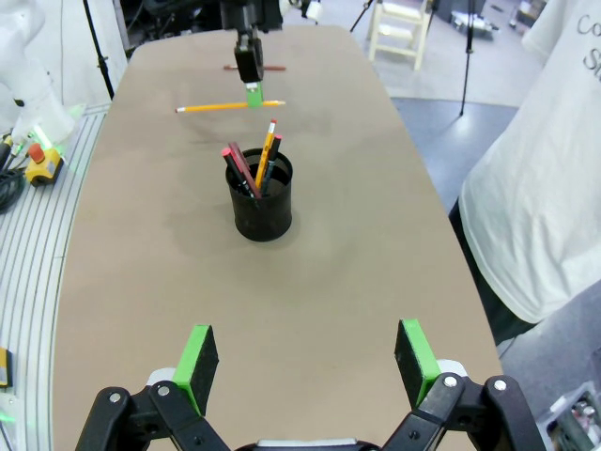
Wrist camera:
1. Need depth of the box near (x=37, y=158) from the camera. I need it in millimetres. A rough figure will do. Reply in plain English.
Looking through the camera, the box near (x=37, y=158) is about 630 millimeters away.
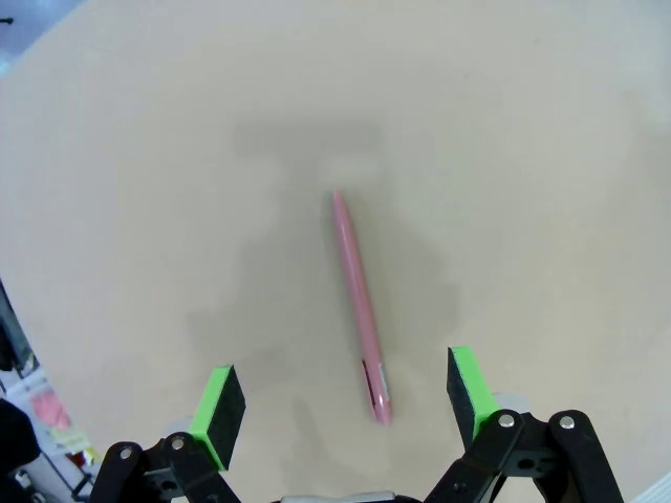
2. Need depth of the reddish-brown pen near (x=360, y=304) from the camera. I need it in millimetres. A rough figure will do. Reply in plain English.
Looking through the camera, the reddish-brown pen near (x=360, y=304) is about 211 millimeters away.
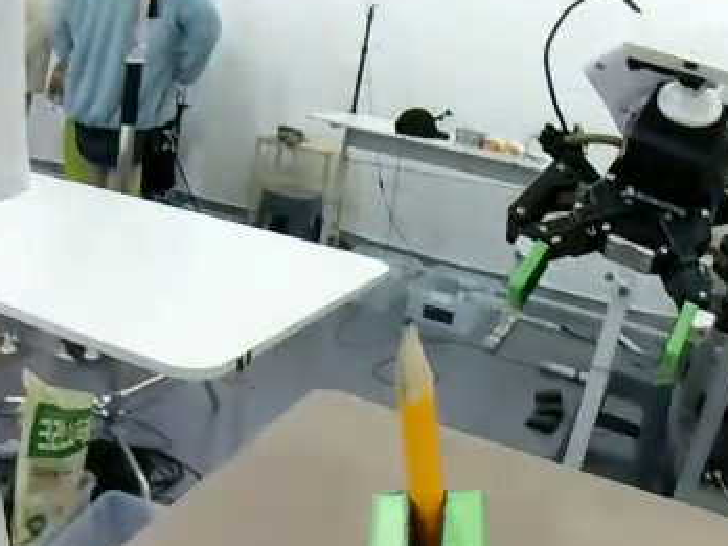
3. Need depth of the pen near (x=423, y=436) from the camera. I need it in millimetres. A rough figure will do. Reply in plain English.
Looking through the camera, the pen near (x=423, y=436) is about 143 millimeters away.
